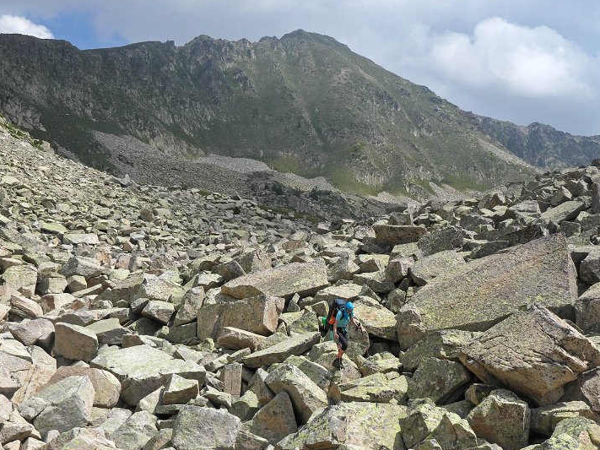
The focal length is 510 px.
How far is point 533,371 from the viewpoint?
7796mm

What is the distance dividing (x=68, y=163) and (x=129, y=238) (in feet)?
49.4

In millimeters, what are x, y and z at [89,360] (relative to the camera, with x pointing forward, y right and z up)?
(12799, -5064, -3273)

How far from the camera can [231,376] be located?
11154 millimetres

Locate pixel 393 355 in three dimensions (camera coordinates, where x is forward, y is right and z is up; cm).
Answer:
(1143, 213, -296)

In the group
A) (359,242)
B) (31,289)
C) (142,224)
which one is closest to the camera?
(31,289)

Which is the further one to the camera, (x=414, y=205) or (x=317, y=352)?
(x=414, y=205)

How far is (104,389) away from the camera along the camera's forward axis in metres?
11.0

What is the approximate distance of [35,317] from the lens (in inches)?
619

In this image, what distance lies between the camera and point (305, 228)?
38.0 metres

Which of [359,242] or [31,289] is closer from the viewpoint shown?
[31,289]

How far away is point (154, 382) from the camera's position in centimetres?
1117

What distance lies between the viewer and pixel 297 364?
10.6 meters

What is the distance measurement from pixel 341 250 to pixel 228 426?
12.9 metres

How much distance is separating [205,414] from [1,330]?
794cm

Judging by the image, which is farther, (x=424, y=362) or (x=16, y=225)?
(x=16, y=225)

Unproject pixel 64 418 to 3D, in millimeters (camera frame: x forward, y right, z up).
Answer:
(9843, -4344, -3595)

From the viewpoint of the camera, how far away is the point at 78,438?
8.16 meters

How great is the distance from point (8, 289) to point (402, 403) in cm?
1391

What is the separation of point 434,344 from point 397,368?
111 centimetres

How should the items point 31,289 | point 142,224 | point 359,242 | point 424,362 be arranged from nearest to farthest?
1. point 424,362
2. point 31,289
3. point 359,242
4. point 142,224

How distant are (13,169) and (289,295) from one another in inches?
1042

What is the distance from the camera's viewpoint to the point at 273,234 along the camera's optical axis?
3451 cm
